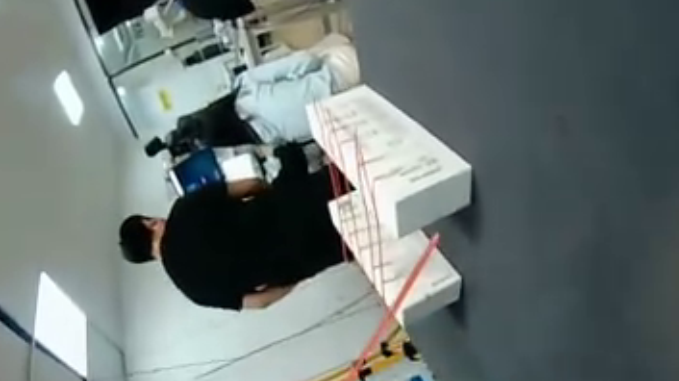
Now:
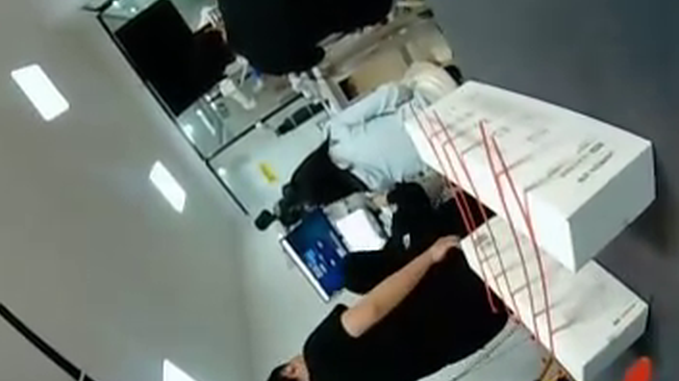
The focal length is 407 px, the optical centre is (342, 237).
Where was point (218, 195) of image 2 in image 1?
[113, 113]
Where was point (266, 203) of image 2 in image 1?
[158, 129]
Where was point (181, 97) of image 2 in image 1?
[108, 17]
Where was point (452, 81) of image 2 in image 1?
[357, 69]
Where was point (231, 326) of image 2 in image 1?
[105, 246]
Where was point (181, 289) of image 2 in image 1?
[65, 203]
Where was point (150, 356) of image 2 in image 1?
[31, 268]
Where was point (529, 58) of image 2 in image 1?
[407, 88]
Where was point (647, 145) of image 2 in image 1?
[467, 167]
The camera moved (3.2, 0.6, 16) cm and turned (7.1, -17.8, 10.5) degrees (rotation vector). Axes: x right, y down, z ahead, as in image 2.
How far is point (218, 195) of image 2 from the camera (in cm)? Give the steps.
Same point in image 1: (113, 113)
Lens distortion: too large to triangulate
Estimated depth ≈ 572.8 cm
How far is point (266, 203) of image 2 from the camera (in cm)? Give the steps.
Same point in image 1: (158, 129)
Lens distortion: too large to triangulate
Estimated depth ≈ 602.7 cm
